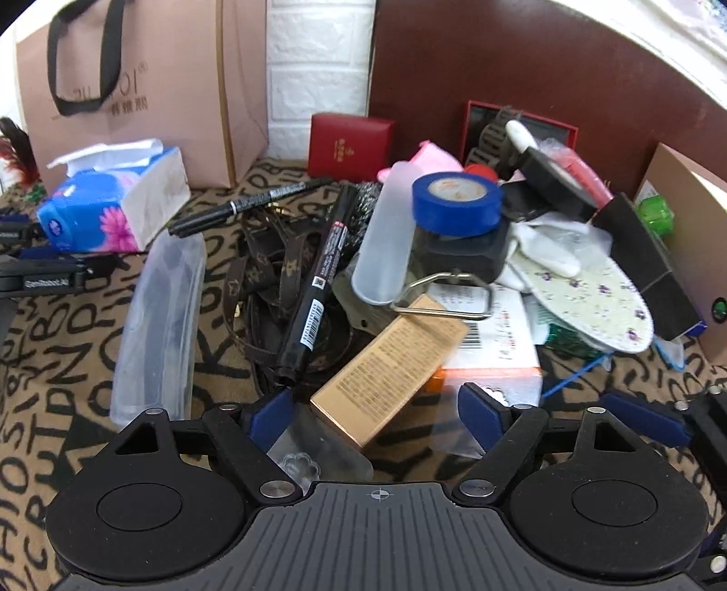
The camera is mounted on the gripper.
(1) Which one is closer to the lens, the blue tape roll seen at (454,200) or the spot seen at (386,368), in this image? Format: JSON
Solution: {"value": "spot seen at (386,368)"}
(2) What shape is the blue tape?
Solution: The blue tape is a round roll.
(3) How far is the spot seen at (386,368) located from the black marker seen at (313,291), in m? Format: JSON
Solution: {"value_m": 0.054}
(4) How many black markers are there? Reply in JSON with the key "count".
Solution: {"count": 2}
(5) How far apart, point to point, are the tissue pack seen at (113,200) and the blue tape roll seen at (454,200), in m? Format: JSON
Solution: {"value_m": 0.250}
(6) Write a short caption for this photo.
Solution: A gripper reaches toward a cluttered pile of household items on a patterned tablecloth.
